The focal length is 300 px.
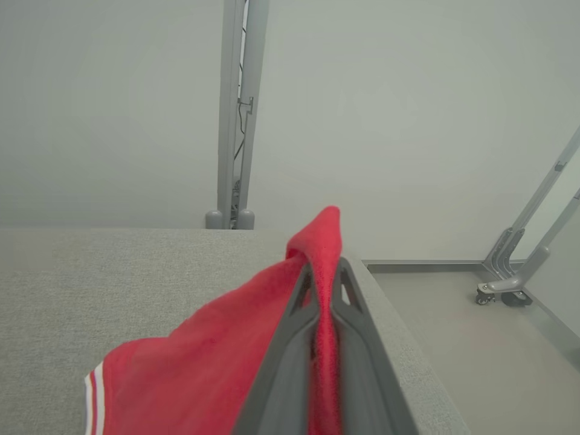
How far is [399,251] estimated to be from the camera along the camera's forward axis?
36.67 inches

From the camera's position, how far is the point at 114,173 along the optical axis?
0.65 meters

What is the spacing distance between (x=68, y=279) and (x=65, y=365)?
0.10m

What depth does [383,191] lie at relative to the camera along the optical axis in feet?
2.57

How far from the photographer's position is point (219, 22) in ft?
1.78

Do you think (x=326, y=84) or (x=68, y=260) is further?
(x=326, y=84)

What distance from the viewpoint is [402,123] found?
2.231 feet

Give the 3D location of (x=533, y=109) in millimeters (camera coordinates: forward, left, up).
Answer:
(701, -613, 276)

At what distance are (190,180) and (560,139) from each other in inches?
38.76

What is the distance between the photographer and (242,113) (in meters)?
0.63

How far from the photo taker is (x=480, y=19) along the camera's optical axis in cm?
58.1

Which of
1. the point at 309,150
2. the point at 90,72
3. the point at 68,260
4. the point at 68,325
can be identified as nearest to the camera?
the point at 68,325

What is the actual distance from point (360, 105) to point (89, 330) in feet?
1.99

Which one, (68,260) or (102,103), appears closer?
(68,260)

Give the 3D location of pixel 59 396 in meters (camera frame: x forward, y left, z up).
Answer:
(0.222, 0.171, -0.132)

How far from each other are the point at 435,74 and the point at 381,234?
1.438 ft

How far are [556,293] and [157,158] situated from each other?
109.7cm

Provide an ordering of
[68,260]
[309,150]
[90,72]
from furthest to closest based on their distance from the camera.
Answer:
[309,150] → [90,72] → [68,260]

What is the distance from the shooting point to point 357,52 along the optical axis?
59.2 centimetres

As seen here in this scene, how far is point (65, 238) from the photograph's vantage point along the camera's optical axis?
374 millimetres

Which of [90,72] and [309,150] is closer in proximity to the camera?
[90,72]

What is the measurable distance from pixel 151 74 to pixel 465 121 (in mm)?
682

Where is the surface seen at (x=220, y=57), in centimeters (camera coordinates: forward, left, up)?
(57.4, 12.5, 28.9)
